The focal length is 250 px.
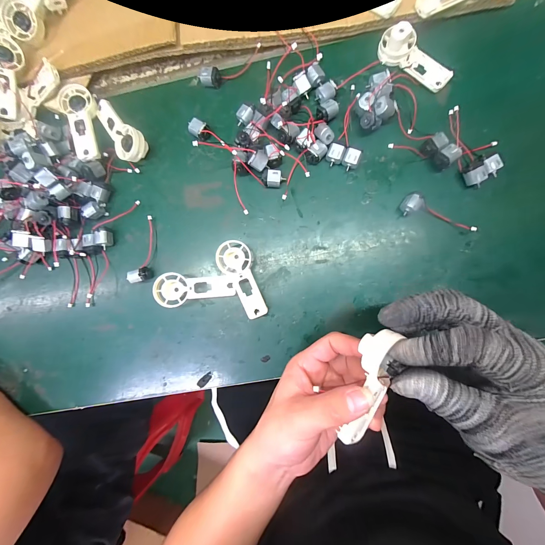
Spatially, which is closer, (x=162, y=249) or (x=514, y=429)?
(x=514, y=429)

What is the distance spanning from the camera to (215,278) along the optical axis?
29.7 centimetres

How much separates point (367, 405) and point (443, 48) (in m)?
0.422

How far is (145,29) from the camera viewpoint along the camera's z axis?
0.294 meters

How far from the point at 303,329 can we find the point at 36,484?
35.8cm

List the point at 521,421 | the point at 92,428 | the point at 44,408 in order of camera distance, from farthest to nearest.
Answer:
the point at 92,428 > the point at 44,408 > the point at 521,421

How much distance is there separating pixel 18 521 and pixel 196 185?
1.414 feet

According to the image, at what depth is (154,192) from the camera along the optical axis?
1.069 ft

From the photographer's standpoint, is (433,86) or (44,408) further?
(44,408)

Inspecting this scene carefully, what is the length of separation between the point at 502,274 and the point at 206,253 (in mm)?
350

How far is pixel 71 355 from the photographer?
0.324 metres

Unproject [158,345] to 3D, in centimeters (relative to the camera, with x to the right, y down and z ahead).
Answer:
(-14.5, 9.3, 31.5)

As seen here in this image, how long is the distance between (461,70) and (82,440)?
77.9 cm

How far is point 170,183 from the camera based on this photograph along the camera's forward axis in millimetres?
323

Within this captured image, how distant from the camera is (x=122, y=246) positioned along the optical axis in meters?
0.327

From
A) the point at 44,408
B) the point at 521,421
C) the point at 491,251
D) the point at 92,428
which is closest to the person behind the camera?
the point at 521,421

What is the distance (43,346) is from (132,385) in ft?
0.444

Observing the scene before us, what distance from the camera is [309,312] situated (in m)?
0.302

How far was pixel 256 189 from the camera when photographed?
313 millimetres

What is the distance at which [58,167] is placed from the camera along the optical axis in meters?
0.300

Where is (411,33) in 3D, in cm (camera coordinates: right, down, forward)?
(16.1, -27.6, 28.7)

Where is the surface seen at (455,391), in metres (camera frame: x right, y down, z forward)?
(0.127, 0.082, 0.172)

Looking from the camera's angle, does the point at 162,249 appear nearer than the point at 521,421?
No
